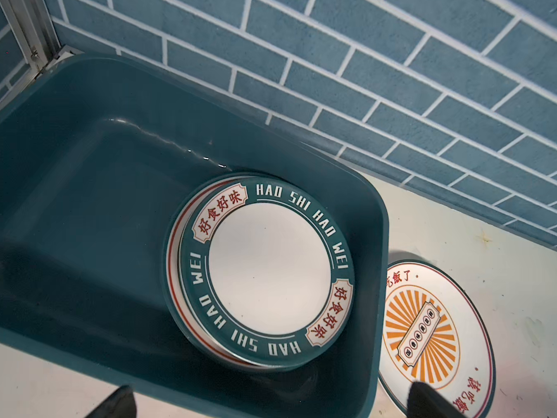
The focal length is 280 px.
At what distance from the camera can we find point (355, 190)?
326 mm

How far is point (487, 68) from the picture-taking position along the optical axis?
326 millimetres

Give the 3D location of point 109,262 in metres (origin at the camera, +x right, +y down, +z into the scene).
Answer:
(-0.163, 0.049, 0.260)

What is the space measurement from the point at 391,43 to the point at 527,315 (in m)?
0.41

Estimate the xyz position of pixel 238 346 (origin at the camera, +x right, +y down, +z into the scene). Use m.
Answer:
(-0.035, 0.112, 0.230)

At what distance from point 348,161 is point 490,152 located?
192 millimetres

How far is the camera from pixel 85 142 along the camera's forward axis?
11.91 inches

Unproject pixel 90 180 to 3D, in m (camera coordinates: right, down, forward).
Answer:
(-0.198, -0.027, 0.290)

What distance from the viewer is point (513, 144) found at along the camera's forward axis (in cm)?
39.3

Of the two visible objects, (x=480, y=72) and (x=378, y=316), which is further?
(x=480, y=72)

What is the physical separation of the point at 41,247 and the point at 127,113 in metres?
0.16

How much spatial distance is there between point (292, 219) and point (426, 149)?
245 mm

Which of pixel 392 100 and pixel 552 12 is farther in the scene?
pixel 392 100

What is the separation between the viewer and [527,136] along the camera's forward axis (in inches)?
14.94

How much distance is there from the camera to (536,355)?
383mm

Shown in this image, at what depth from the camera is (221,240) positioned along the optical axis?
278 millimetres

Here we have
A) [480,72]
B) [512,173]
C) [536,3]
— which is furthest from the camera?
[512,173]

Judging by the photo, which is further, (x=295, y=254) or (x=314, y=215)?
(x=314, y=215)

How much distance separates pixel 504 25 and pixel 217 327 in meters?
0.38

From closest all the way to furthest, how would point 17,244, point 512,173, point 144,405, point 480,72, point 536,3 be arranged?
point 144,405 < point 17,244 < point 536,3 < point 480,72 < point 512,173

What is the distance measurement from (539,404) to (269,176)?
440 millimetres

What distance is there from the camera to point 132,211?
0.949 ft

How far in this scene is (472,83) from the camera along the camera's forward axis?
34.2 cm
